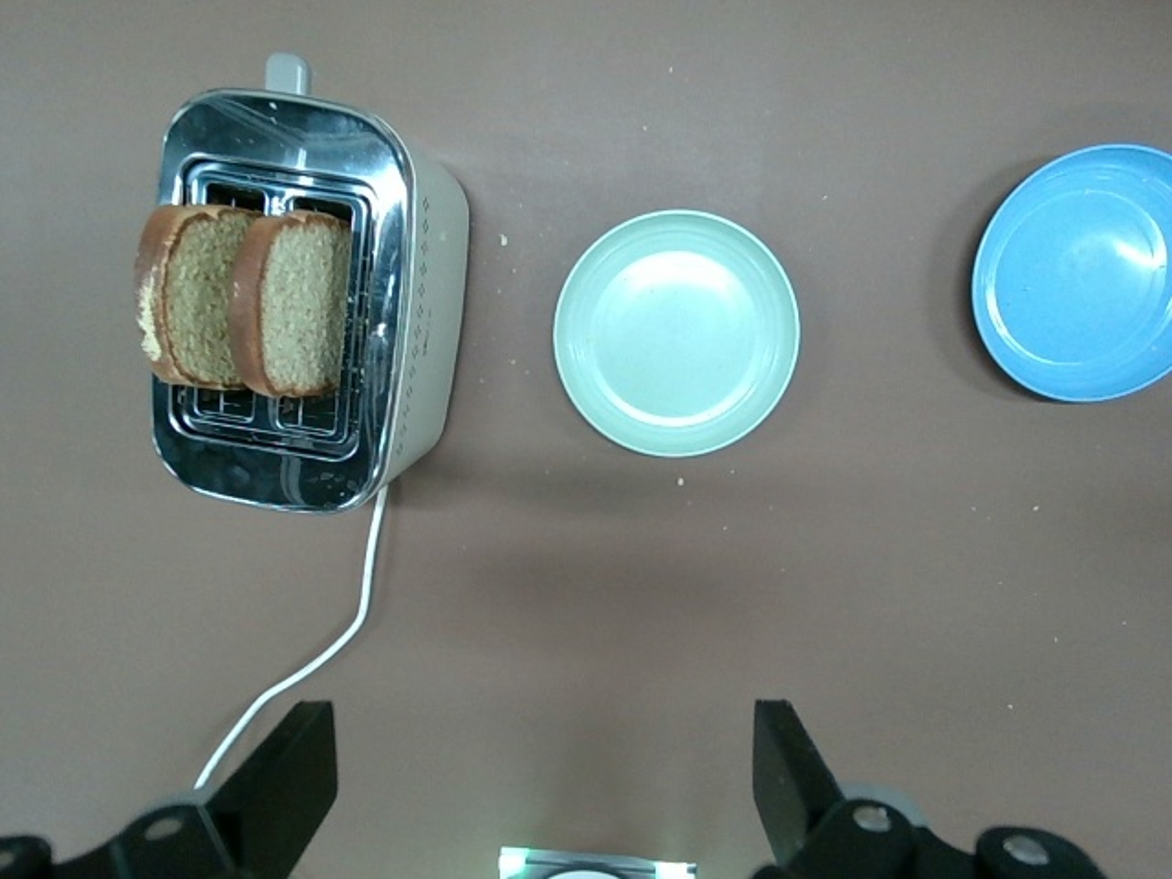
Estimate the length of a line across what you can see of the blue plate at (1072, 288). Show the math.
Real size ≈ 19.3 cm
Edge pixels: (1072, 154), (1072, 400)
Apparent size = 400 - 154 = 246 px
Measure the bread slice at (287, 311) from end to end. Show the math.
Real size ≈ 10.4 cm
Edge pixels: (281, 395), (295, 210)
Apparent size = sqrt((295 - 281)^2 + (395 - 210)^2) = 186 px
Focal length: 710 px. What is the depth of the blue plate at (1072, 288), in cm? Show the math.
Distance from the camera = focal length * real size / apparent size = 710 * 19.3 / 246 = 55.7 cm
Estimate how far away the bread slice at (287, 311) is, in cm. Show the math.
Distance from the camera = focal length * real size / apparent size = 710 * 10.4 / 186 = 39.7 cm
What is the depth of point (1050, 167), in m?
0.54
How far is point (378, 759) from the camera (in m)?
0.69
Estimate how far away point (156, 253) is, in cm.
36.9
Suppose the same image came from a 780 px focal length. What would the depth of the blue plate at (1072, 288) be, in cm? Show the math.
Distance from the camera = focal length * real size / apparent size = 780 * 19.3 / 246 = 61.2 cm
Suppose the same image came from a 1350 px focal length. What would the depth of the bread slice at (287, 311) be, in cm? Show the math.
Distance from the camera = focal length * real size / apparent size = 1350 * 10.4 / 186 = 75.5 cm
